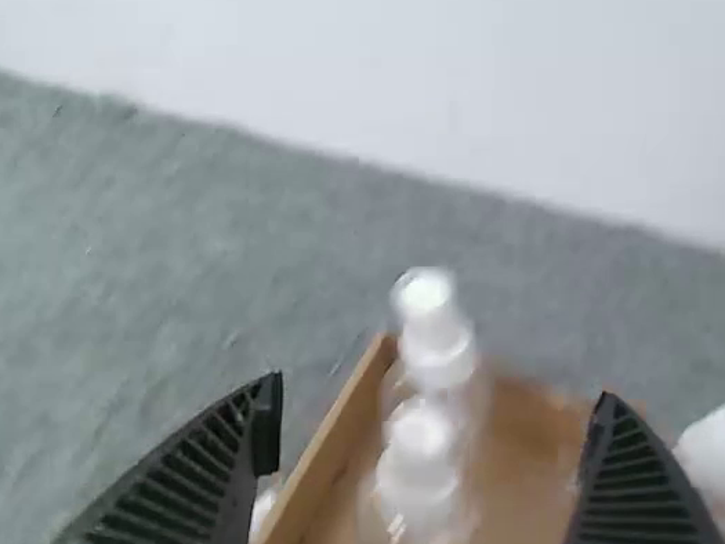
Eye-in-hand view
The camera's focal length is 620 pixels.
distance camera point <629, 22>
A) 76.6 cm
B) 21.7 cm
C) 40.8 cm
C)
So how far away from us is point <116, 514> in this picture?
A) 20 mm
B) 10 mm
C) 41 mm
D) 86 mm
D)
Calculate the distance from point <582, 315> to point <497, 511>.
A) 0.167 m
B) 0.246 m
A)
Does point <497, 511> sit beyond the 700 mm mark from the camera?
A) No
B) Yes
A)
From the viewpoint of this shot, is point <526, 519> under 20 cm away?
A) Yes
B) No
B)
